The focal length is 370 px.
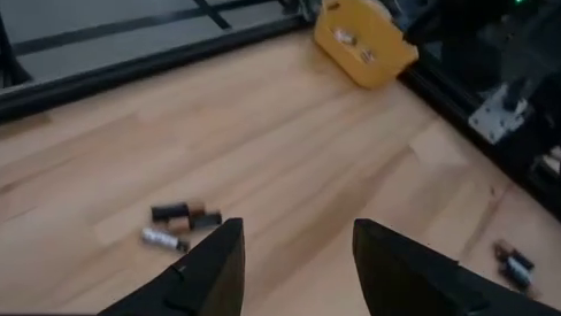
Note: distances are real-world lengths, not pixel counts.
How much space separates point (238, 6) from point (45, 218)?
2046mm

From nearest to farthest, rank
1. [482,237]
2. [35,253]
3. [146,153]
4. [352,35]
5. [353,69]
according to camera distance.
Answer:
[35,253] → [146,153] → [482,237] → [353,69] → [352,35]

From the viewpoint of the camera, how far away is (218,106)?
0.443 metres

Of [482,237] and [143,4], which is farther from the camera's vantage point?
[143,4]

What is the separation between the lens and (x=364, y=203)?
43.3 centimetres

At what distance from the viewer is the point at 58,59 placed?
1.452 meters

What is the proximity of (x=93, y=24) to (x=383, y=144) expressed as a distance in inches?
62.86

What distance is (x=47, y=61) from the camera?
4.678 ft

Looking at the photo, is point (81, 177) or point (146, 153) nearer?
point (81, 177)

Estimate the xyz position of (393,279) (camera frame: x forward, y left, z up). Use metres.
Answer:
(0.081, -0.024, -0.026)

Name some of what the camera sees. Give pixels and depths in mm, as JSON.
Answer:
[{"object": "orange tray", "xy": [361, 39], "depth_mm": 632}]

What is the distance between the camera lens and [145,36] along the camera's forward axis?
1711mm

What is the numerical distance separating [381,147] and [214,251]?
0.449 m

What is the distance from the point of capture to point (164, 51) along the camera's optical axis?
17.39 inches

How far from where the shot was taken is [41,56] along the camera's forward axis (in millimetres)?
1432

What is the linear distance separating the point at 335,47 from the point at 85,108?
36.3 centimetres

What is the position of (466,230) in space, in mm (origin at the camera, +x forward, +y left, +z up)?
(467, -230, -90)

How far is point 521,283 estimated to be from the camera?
1.441ft
